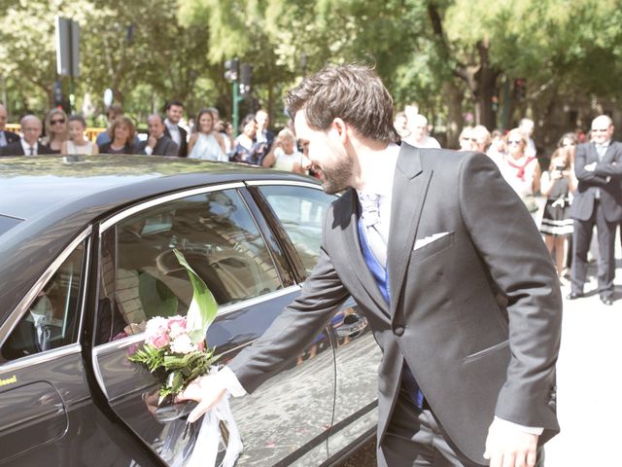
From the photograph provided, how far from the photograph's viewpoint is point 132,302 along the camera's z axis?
97.0 inches

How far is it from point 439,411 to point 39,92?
53753 mm

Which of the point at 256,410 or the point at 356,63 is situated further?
the point at 256,410

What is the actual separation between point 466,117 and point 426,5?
27.6 metres

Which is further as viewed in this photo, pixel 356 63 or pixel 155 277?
pixel 155 277

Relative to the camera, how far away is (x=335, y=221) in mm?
2203

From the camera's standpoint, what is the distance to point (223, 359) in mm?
2545

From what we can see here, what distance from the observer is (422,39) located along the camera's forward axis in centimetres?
2105

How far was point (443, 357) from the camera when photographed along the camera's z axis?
2002 millimetres

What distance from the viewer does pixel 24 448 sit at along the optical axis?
6.28ft

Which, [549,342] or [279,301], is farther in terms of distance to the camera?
[279,301]

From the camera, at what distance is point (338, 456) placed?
10.8 feet

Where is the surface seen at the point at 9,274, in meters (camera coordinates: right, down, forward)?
(-0.85, 0.12, 2.08)

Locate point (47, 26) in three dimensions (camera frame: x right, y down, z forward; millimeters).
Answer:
(-9679, -7576, 27203)

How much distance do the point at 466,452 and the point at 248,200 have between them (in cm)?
145

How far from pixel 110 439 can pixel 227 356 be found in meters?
0.55

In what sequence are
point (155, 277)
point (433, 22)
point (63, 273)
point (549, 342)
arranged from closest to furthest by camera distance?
point (549, 342), point (63, 273), point (155, 277), point (433, 22)

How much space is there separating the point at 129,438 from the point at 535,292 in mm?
1237

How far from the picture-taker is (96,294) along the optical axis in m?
2.28

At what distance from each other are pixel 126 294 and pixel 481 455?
4.00 feet

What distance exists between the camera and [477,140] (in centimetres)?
813

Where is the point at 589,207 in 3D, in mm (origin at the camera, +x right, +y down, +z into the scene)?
(2970, -275, 7910)

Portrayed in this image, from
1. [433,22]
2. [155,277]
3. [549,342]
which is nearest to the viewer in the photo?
[549,342]
